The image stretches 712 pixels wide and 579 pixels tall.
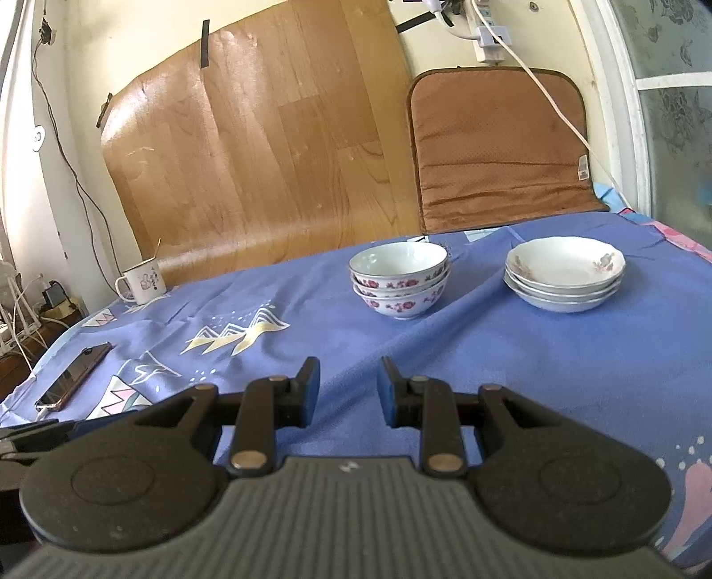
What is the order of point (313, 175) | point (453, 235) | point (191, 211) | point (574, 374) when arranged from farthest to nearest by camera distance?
1. point (191, 211)
2. point (313, 175)
3. point (453, 235)
4. point (574, 374)

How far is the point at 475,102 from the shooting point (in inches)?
20.28

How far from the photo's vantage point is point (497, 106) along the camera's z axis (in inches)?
20.03

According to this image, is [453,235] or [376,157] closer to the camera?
[453,235]

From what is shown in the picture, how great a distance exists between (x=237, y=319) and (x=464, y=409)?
375mm

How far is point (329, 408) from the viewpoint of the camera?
0.689 feet

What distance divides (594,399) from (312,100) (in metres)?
0.643

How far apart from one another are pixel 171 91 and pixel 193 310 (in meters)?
0.520

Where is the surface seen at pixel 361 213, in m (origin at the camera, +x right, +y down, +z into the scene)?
(0.030, -0.145, 0.655)

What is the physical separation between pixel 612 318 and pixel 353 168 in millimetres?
533

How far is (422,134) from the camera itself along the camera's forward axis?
56.3 centimetres

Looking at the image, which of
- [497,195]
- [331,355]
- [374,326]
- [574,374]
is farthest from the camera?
[497,195]

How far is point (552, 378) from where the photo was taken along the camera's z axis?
182 millimetres

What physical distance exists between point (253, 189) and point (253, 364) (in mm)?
484

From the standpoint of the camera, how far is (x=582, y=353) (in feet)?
0.623

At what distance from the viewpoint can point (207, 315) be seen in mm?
459

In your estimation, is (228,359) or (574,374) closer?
(574,374)

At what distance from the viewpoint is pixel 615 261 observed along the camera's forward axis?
22.5 cm

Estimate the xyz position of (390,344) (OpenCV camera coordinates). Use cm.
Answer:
(3.2, 4.2, 23.6)

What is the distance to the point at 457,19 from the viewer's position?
1.529 feet

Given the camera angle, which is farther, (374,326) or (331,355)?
(374,326)

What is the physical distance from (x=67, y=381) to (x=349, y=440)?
434 mm

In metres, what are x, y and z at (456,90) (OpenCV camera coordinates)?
(0.203, -0.360, 0.513)
